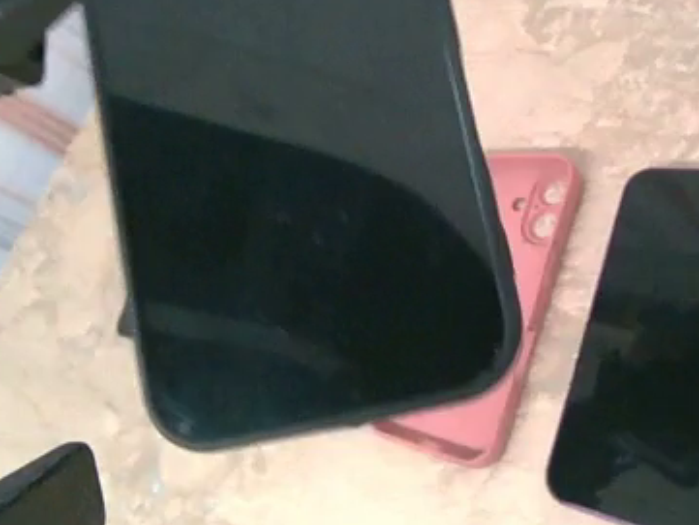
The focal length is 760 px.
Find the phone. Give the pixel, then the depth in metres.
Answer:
(283, 121), 0.146 metres

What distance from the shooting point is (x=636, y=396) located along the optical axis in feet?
0.950

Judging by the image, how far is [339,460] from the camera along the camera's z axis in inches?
14.92

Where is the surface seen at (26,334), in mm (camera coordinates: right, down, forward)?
(-253, 56, 631)

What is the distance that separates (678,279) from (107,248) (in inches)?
17.48

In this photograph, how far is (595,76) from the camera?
37.4 centimetres

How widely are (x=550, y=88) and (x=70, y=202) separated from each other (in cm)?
45.3

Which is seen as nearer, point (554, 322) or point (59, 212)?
point (554, 322)

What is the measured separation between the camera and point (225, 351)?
0.145m

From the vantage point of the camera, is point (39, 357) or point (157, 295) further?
point (39, 357)

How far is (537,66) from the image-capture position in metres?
0.402

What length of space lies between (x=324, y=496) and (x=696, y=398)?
0.184 metres

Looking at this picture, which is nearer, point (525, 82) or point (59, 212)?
point (525, 82)

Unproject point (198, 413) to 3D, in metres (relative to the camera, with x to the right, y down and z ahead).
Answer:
(-0.027, 0.028, 0.145)

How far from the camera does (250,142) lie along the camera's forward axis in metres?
0.148

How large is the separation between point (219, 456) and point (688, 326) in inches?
10.34

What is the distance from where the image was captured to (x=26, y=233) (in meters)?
0.710

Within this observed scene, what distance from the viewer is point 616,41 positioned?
375 mm
